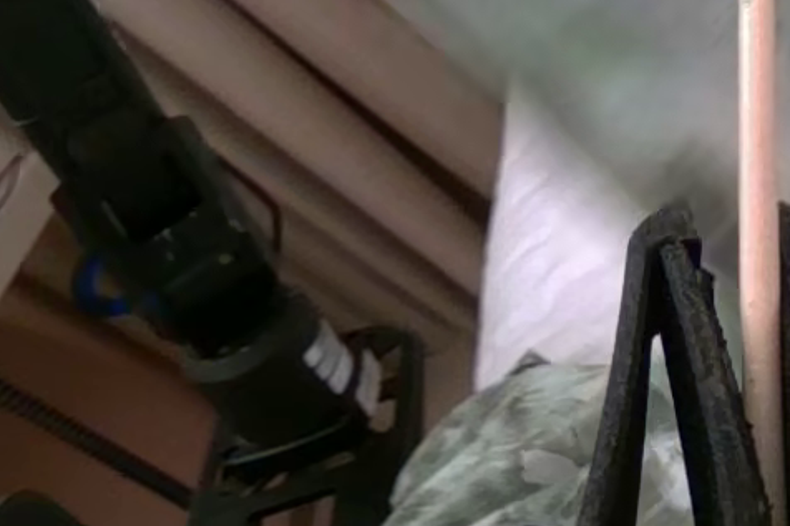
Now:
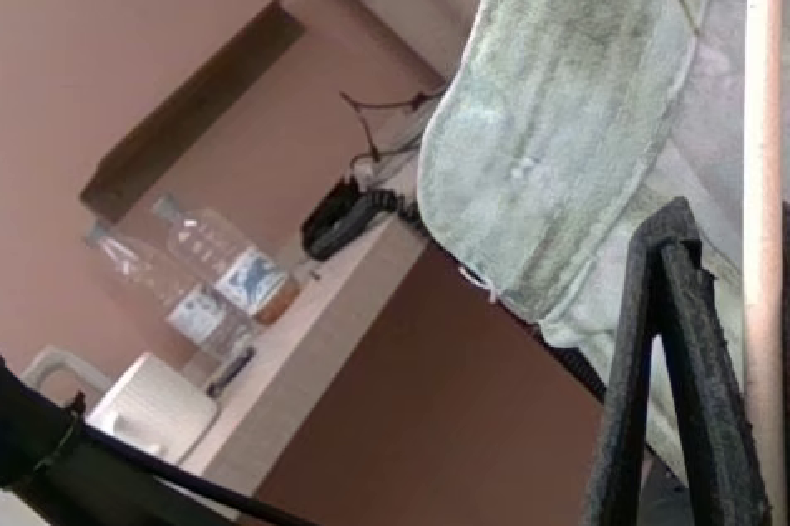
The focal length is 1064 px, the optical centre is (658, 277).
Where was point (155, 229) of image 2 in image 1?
out of view
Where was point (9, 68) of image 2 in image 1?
out of view
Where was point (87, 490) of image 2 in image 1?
out of view
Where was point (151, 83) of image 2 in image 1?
out of view
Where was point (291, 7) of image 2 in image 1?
out of view
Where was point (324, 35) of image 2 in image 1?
out of view
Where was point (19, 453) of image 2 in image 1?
out of view
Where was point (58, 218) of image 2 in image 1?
out of view
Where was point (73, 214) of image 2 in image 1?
out of view
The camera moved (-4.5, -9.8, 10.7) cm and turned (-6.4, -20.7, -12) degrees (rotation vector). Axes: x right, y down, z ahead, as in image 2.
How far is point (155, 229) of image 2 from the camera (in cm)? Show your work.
Match in image 1: out of view, so can't triangulate
Depth ~ 130.2 cm
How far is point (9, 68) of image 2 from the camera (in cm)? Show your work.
Match in image 1: out of view, so can't triangulate
Depth ~ 127.7 cm
